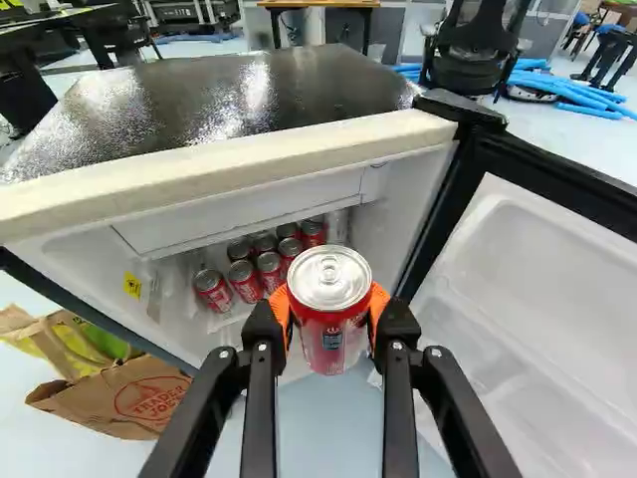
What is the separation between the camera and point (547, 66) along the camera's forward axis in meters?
2.52

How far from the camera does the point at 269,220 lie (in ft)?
1.21

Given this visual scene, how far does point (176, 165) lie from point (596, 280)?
0.39 metres

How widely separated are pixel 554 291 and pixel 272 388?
295 millimetres

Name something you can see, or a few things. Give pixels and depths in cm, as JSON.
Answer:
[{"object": "fridge", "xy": [249, 96], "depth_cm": 30.4}, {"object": "red can", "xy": [330, 334], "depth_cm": 15.2}]

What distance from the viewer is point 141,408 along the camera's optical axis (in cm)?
62.2

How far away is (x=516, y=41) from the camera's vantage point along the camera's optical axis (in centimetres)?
131.8

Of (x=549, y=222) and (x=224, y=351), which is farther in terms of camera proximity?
(x=549, y=222)

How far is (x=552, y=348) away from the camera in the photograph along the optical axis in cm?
25.9

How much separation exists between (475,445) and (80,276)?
1.054ft

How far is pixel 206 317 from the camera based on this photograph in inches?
19.90

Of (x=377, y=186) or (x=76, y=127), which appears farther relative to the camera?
(x=377, y=186)

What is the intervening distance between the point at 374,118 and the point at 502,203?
157 mm

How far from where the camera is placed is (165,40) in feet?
13.01

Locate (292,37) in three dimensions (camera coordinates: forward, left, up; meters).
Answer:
(2.470, 0.380, 2.217)

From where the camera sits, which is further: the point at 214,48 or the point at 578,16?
the point at 214,48

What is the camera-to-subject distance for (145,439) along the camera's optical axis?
0.68 m

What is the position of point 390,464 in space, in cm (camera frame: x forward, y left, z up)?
(7.8, -2.1, -7.2)
